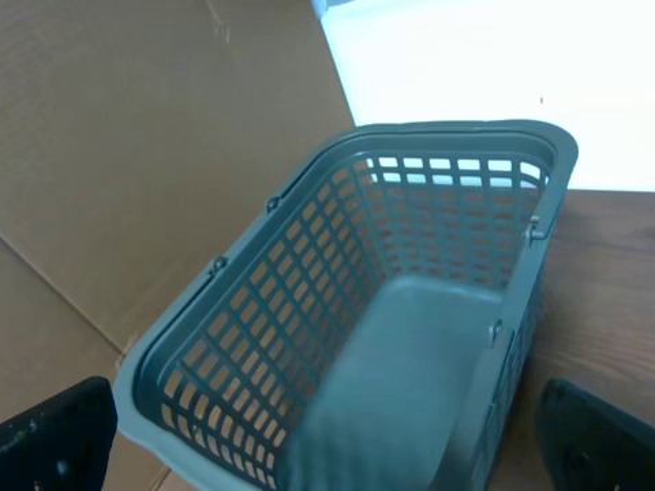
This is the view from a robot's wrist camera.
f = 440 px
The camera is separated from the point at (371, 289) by 68.6 centimetres.
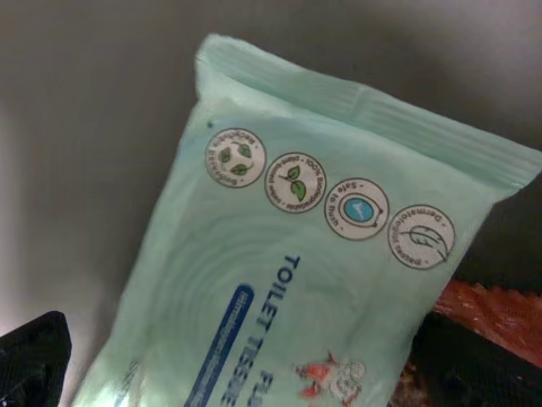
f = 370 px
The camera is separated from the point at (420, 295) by 9.1 centimetres.
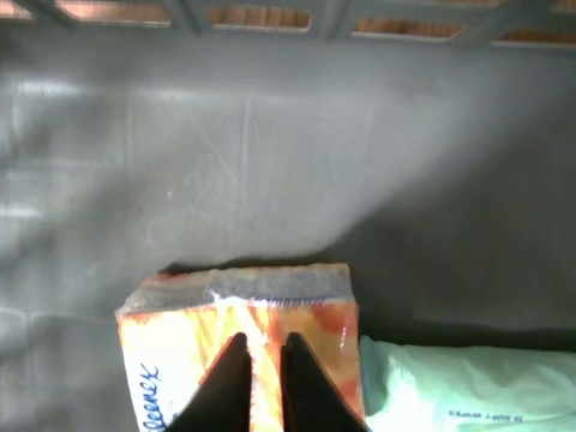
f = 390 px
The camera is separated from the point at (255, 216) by 13.3 centimetres.
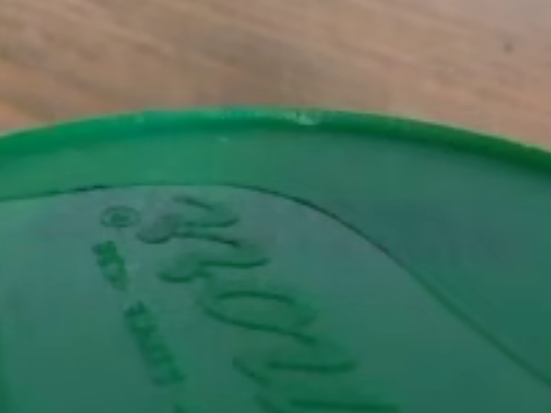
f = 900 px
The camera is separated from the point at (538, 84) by 25.1 centimetres.
